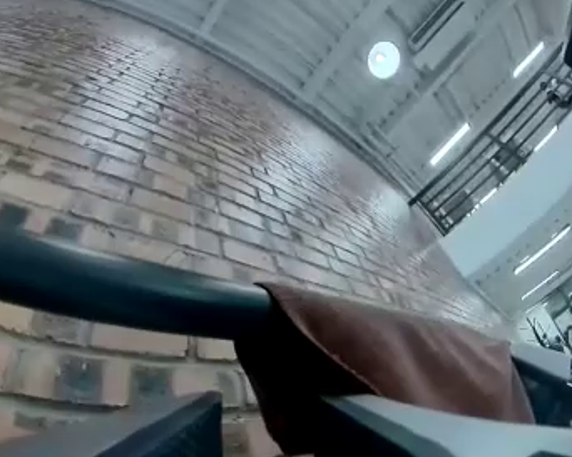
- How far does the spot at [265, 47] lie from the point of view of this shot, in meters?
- About 3.506 m.
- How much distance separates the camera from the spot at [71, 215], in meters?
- About 0.277 m.
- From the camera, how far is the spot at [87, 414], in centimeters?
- About 14.6 cm.
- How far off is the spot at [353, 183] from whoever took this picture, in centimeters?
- About 175.8 cm.
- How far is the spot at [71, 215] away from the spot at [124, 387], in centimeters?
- About 24.1 cm.
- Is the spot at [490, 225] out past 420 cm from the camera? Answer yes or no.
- No.
